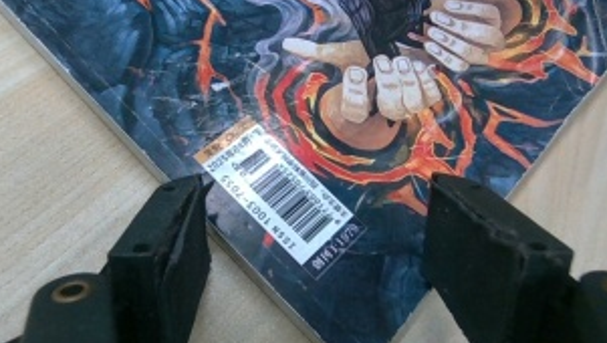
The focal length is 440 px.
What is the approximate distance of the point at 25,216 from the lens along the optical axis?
10.4 cm

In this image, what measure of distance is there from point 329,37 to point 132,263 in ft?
0.33

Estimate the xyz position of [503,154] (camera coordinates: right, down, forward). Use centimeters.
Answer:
(6.1, -0.5, 13.7)

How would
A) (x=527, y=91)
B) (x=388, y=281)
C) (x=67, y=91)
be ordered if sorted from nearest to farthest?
(x=388, y=281) → (x=67, y=91) → (x=527, y=91)

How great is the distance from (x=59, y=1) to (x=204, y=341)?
0.359ft

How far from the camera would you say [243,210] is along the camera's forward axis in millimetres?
99

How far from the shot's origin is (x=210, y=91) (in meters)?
0.12

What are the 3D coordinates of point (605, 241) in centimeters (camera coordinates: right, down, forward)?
(8.9, 2.1, 13.2)

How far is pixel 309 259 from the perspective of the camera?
0.317ft

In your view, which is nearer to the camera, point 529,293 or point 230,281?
point 529,293

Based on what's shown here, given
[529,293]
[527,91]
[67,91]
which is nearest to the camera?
[529,293]

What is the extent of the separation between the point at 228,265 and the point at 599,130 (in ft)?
0.44

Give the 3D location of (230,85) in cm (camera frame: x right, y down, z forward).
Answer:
(-2.0, -2.3, 11.9)

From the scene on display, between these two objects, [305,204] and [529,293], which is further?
[305,204]

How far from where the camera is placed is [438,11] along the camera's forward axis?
0.523ft

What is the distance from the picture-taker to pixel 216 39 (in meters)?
0.13

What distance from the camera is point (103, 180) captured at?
0.369 feet

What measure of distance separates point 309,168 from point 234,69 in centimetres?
3.8

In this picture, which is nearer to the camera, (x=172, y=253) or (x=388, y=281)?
(x=172, y=253)

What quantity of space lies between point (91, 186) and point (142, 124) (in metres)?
0.02

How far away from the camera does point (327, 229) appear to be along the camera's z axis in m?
0.10

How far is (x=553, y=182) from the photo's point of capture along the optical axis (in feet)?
0.46

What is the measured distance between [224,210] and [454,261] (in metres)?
0.05
